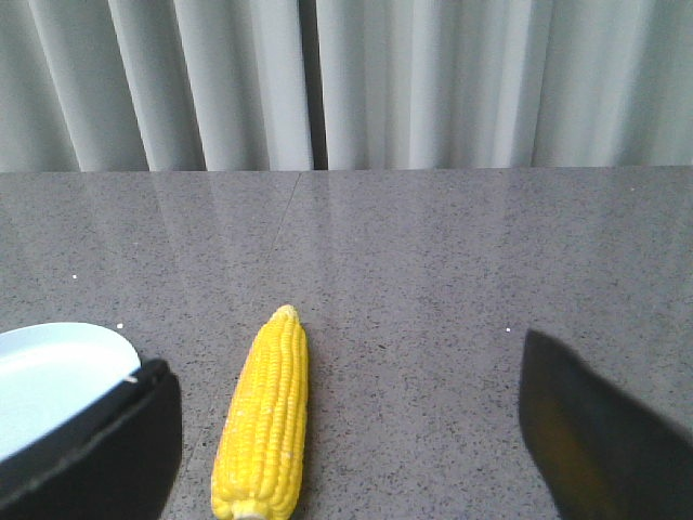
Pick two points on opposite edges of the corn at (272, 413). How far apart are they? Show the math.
True size ≈ 5.1 cm
Edges: (228, 410), (308, 416)
Size in the image = √((308 − 228)² + (416 − 410)²) = 80 px
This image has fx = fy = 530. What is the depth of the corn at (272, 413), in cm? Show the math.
Depth = focal length × true size / size in the image = 530 × 5.1 / 80 = 33.8 cm
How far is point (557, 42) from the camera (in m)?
0.663
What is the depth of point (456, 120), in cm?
72.5
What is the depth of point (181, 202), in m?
0.685
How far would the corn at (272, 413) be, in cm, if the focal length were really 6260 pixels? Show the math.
Depth = focal length × true size / size in the image = 6260 × 5.1 / 80 = 399.1 cm
